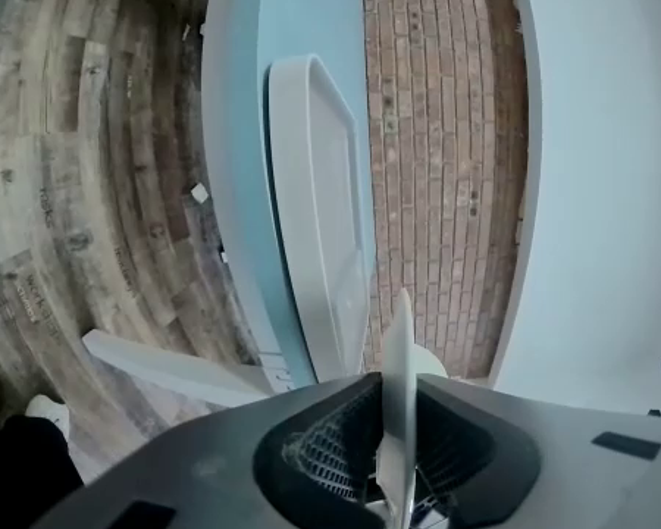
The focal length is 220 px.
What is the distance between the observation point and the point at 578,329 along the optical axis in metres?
0.729

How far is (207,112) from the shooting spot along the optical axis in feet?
0.505

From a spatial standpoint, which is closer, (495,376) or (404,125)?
(404,125)

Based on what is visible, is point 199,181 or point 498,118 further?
point 199,181

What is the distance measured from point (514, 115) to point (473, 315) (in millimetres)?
997

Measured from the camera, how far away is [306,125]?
124mm

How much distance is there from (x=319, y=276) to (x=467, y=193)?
0.921 meters

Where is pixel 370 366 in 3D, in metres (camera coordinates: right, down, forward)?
(0.224, 0.617, 1.246)

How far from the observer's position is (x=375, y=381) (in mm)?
95

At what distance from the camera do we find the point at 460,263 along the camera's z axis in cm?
91.3

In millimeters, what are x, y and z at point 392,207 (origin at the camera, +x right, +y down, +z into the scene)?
(259, -244, 899)

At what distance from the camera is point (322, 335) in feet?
0.581

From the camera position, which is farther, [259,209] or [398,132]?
[398,132]

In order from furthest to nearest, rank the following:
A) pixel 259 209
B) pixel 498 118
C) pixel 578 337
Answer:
pixel 578 337
pixel 498 118
pixel 259 209

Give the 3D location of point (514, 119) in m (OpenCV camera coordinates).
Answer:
(0.735, -0.631, 0.624)

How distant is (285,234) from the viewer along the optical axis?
0.487ft

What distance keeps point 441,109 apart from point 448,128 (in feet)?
0.278

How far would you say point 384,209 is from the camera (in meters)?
0.911

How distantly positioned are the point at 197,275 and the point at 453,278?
1.174 m

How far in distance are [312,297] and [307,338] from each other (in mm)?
41

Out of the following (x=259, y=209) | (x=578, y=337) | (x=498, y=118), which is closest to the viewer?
(x=259, y=209)

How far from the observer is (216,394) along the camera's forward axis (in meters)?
0.307

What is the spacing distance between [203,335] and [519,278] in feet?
4.811
